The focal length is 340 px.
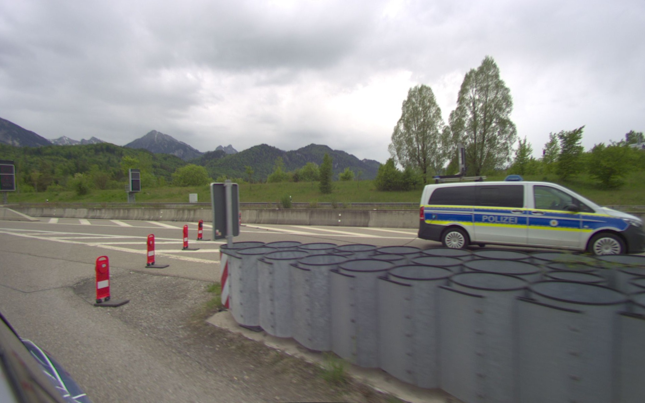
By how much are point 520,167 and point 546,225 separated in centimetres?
4901

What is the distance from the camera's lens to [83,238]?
531 inches

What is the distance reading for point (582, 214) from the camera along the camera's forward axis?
766 centimetres

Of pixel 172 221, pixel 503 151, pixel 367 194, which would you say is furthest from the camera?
pixel 367 194

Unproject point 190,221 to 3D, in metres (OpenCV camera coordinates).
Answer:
(-8.63, 1.39, 22.74)

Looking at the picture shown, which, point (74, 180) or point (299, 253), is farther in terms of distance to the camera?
point (74, 180)

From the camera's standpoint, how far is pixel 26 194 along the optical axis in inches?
3079

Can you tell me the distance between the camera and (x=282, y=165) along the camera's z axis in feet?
224

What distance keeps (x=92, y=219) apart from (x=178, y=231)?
648 inches

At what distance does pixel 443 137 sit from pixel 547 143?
21630 mm

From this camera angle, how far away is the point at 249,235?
552 inches

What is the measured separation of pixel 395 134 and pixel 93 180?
70244 millimetres

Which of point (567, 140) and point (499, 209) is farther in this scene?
point (567, 140)

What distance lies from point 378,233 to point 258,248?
19.5ft

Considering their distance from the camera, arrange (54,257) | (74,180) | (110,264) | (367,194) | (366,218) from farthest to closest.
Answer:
(74,180), (367,194), (366,218), (54,257), (110,264)

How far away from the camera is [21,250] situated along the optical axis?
10159 millimetres

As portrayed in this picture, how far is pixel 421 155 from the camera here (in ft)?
142

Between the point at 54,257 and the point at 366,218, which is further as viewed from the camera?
the point at 366,218

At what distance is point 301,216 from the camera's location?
19.1 meters

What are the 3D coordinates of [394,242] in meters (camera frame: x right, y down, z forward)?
(2.59, 1.39, 11.31)

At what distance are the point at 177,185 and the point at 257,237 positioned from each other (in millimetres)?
60340

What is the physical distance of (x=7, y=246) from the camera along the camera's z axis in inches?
442

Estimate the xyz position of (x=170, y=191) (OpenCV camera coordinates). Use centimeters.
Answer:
(-2653, -153, 6026)
